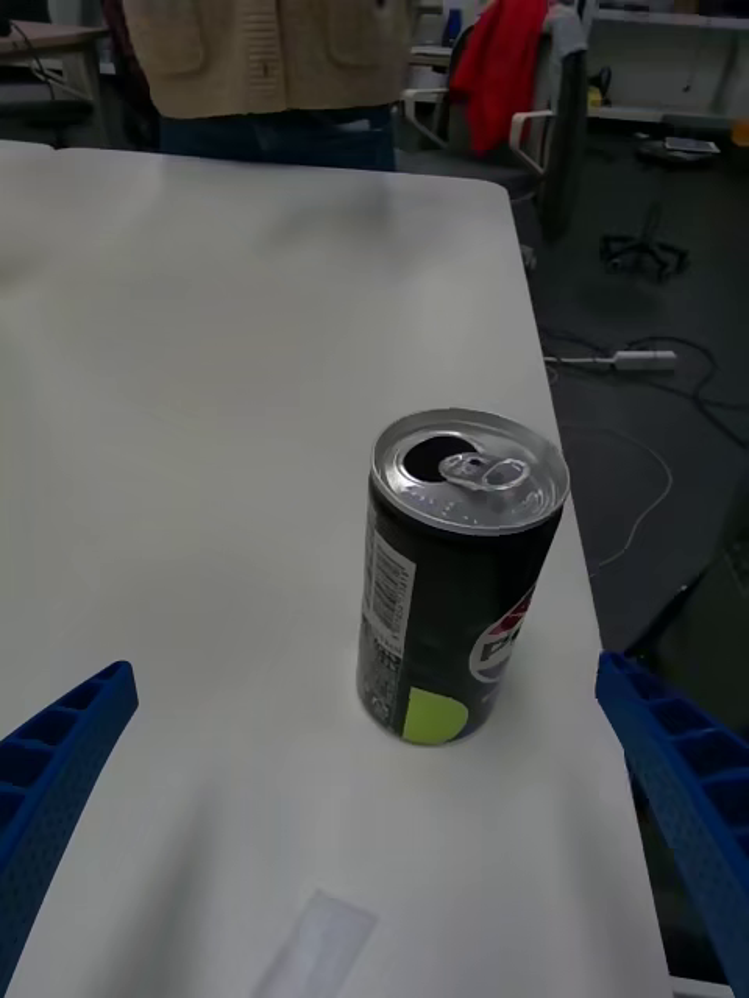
Query: In pixel coordinates, is x of the beige cardigan @ (186,56) minus x of the can @ (459,532) positive or negative?
Result: Negative.
Query: From the camera's angle, does the beige cardigan @ (186,56) head right if it's pushed away from the can @ (459,532)?
Result: No.
Query: Should someone behind the camera, looking the same way, grab the red cloth @ (498,70) with their left or right hand to avoid reaching across their body?
Result: Right.
